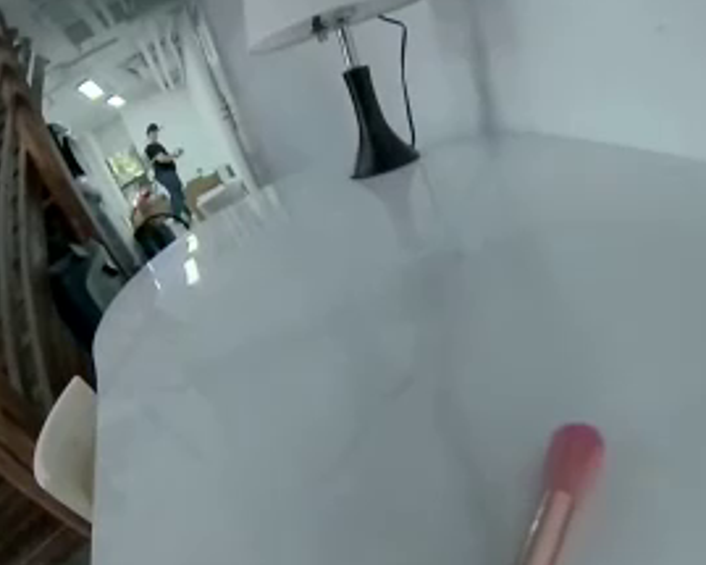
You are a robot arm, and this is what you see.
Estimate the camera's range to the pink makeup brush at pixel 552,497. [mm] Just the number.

96

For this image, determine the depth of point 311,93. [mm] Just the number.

1349

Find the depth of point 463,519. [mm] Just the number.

110

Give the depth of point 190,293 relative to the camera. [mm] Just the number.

432

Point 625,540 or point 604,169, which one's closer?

point 625,540

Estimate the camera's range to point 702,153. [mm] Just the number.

286

